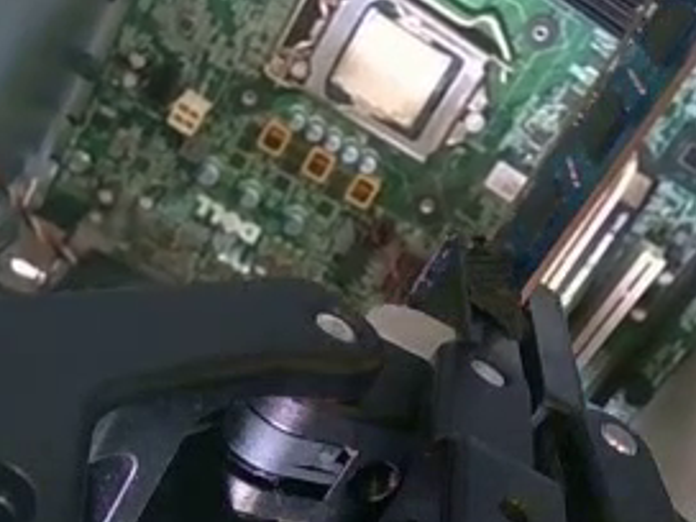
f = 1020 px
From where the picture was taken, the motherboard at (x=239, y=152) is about 38.7 cm away.
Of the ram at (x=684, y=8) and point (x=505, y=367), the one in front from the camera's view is point (x=505, y=367).
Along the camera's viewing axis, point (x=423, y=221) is 38.8 cm out.
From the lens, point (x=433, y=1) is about 35.2 cm away.
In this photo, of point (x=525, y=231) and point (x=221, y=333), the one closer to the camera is point (x=221, y=333).
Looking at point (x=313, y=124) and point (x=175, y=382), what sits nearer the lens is point (x=175, y=382).
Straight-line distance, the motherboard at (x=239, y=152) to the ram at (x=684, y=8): 25.3 cm.
